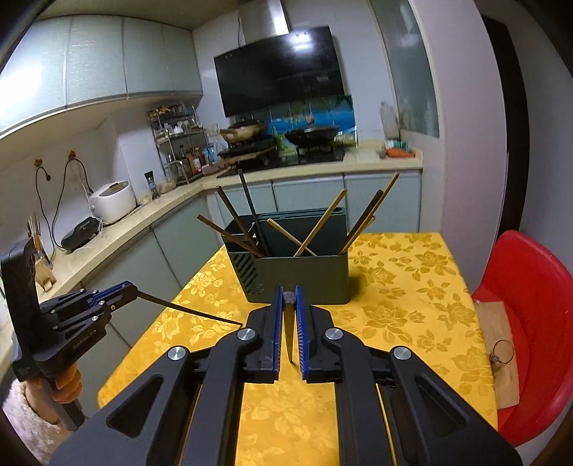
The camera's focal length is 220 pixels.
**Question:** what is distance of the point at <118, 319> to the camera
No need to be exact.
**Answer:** I'd say 0.66 m.

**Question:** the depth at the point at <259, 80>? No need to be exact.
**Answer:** That's 1.18 m.

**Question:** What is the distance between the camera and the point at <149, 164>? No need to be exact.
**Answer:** 1.22 m from the camera.

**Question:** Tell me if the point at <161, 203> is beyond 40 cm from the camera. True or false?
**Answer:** true

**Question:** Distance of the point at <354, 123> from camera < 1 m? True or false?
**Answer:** false

